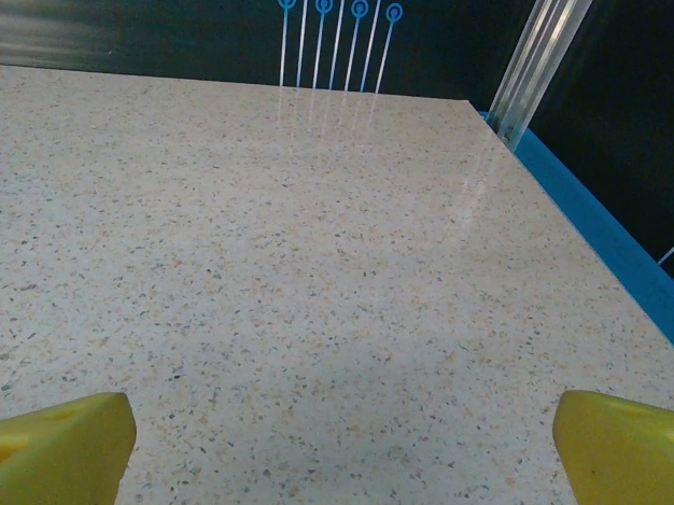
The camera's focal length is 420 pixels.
How far does the point at x=327, y=87 lie from the point of view of this shot?
[A] 159.5 cm
[B] 87.4 cm
[C] 47.9 cm
C
How far off is the point at x=188, y=277 from whoever took this picture?
[A] 25.5 cm
[B] 39.3 cm
A
Which is the more distant of the point at x=586, y=446 and the point at x=422, y=222?
[A] the point at x=586, y=446
[B] the point at x=422, y=222
B
What depth would a depth sensor at the camera report for the point at x=518, y=238?
[A] 19.3 cm
[B] 59.0 cm
[C] 103.3 cm
[D] 33.8 cm
D
I'd like to know the distance between the point at x=165, y=242 and the point at x=650, y=48.
[A] 20.0 cm
[B] 42.8 cm
B
Which one is more in the foreground, the point at x=650, y=48 or the point at x=165, y=242?
[A] the point at x=165, y=242
[B] the point at x=650, y=48
A
